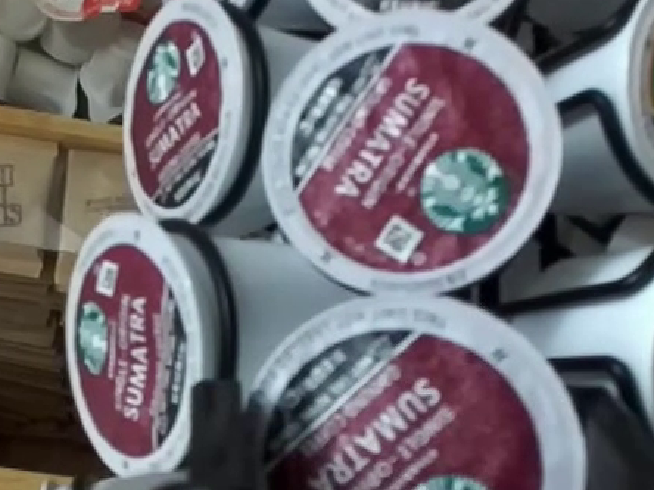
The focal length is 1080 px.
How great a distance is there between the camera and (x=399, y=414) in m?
0.15

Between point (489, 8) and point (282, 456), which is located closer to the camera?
point (282, 456)

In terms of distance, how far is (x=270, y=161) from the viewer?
164 millimetres

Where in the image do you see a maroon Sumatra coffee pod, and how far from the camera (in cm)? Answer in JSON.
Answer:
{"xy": [430, 471], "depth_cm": 14.5}

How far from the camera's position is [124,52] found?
47.0 cm

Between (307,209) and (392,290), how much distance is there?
17mm

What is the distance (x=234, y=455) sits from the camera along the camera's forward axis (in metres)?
0.14

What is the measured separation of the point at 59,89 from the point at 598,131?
362mm

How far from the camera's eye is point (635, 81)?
170mm

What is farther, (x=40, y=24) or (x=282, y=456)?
(x=40, y=24)

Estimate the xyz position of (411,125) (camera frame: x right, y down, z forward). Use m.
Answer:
(0.012, -0.017, 0.159)

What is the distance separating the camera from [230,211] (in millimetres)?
185

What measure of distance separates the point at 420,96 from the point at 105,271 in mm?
63

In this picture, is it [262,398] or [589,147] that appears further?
[589,147]

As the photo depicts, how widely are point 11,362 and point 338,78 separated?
1.034 ft

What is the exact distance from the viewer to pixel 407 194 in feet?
0.52

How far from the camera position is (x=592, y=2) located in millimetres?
191

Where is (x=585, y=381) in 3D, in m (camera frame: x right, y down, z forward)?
(0.038, 0.021, 0.166)
